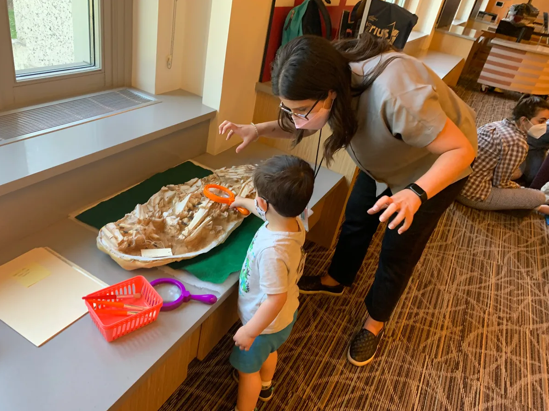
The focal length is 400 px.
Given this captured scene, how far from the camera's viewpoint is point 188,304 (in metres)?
1.07

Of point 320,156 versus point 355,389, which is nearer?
point 355,389

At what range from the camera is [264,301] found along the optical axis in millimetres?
1040

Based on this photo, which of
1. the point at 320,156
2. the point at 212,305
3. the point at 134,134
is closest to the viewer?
the point at 212,305

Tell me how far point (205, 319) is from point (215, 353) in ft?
1.49

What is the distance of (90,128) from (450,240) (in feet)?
6.61

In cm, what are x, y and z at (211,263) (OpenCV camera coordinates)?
(-19, 17, 120)

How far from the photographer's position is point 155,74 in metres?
1.69

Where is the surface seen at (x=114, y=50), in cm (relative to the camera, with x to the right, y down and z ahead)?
(-65, -63, 163)

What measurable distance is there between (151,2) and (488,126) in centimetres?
211

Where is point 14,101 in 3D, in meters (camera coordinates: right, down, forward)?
(-0.90, -0.36, 1.38)

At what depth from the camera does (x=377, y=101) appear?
988mm

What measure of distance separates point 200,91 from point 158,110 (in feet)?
0.98

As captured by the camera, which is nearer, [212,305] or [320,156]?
[212,305]

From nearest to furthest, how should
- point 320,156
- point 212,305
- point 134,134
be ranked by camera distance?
point 212,305
point 134,134
point 320,156

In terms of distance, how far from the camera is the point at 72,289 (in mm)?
1042

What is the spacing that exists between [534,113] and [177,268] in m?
2.38

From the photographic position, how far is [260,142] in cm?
198

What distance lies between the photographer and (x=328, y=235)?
2.07m

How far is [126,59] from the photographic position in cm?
170

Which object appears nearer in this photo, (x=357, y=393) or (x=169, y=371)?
(x=169, y=371)

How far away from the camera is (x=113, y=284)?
1082 mm

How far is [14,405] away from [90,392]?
134mm
